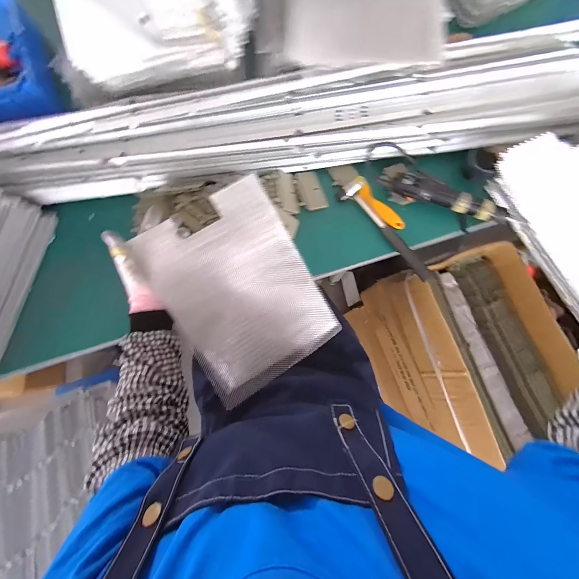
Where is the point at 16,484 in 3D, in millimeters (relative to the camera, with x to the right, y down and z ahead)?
(-447, 319, 421)

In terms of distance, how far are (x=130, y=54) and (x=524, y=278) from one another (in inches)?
37.12

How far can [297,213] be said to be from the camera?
0.521 metres

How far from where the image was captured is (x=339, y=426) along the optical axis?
26.1cm

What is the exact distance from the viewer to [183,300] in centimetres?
45.3

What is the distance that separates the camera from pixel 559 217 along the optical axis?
1.995 feet

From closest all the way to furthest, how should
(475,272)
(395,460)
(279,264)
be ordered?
(395,460) → (279,264) → (475,272)

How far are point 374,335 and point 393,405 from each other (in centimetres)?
25.1

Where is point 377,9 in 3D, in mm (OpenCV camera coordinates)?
(165, -525, 483)

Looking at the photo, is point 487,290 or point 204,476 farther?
point 487,290

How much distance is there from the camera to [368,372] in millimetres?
550

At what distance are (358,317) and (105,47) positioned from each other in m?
0.909

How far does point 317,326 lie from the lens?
1.648 feet

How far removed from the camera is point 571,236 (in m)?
0.601

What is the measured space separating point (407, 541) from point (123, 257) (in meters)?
0.482

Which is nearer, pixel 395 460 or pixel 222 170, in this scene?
pixel 395 460

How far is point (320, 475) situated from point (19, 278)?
62.4cm

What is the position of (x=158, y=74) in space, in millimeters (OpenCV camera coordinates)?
(-240, -394, 472)

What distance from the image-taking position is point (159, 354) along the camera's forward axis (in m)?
0.429

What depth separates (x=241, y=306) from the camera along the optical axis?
1.586ft

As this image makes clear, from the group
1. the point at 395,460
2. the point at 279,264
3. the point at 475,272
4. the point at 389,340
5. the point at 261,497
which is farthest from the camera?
the point at 389,340

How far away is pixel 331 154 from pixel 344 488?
0.513 meters
